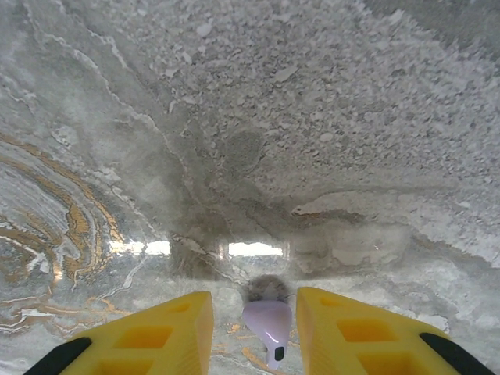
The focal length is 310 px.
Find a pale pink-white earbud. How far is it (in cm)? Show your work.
Position in the image: (268, 318)
Opposite edges: (259, 300), (285, 350)
Span in pixels = sqrt((285 - 259)**2 + (350 - 300)**2) = 56 px
Real span ~ 1.8 cm
Distance = focal length * real span / span in pixels = 310 * 1.8 / 56 = 10.0 cm
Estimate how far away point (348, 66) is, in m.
0.078
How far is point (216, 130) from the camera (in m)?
0.085
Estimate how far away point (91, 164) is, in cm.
8.8
